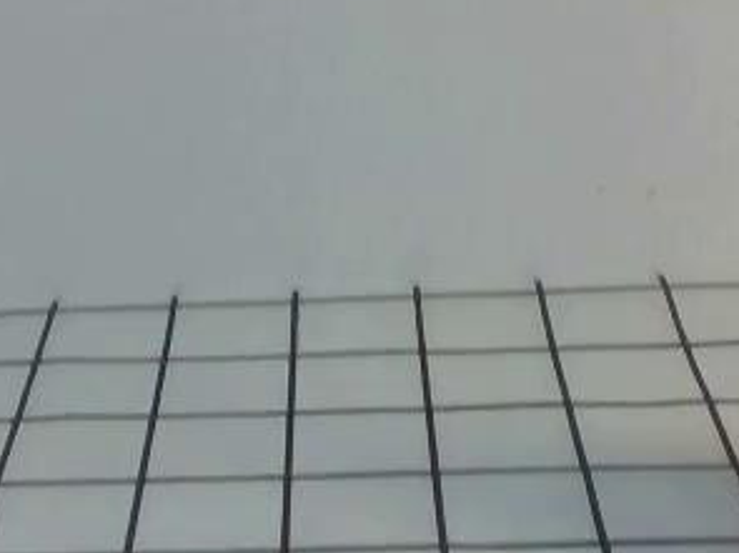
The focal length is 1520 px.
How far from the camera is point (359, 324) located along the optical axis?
0.57m

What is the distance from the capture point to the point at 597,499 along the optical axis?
1.545 feet

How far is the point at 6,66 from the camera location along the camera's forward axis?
53.8 centimetres

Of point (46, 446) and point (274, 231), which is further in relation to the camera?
point (274, 231)

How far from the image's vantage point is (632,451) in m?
0.49

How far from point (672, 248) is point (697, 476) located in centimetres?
13.4

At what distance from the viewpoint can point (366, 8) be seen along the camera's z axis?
0.53 meters

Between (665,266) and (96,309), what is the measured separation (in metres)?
0.22

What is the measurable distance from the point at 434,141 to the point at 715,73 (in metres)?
0.10

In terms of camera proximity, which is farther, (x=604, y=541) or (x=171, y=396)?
(x=171, y=396)

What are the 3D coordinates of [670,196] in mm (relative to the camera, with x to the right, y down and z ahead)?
(113, -30, 580)

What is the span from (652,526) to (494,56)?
7.12 inches

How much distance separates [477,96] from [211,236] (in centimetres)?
11.3

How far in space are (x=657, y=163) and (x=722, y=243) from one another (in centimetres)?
4.5

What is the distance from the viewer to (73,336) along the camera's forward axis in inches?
22.40

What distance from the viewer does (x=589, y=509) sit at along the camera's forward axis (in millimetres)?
467

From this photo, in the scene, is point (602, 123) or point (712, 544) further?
point (602, 123)

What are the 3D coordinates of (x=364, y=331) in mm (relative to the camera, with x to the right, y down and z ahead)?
(-2, 21, 566)

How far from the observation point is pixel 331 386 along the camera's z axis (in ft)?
1.75

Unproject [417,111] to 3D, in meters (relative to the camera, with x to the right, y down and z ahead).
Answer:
(0.017, -0.060, 0.556)

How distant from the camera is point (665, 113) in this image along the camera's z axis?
56.2cm
